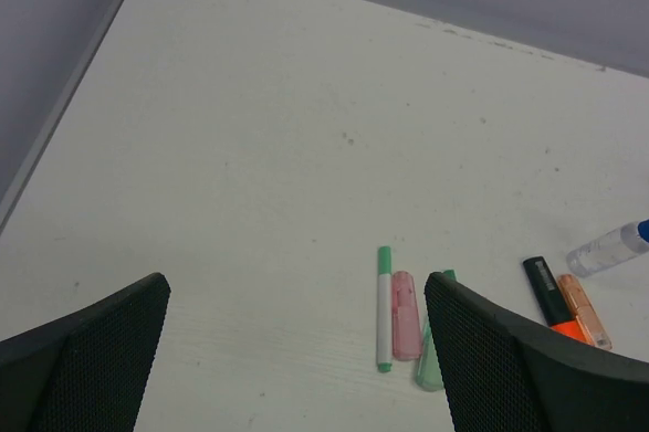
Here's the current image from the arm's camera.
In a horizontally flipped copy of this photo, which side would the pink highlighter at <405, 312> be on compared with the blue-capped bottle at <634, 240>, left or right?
right
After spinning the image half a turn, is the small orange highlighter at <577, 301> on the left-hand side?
yes
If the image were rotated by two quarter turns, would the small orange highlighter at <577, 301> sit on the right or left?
left
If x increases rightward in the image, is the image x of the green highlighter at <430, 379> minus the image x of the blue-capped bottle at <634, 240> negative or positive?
negative
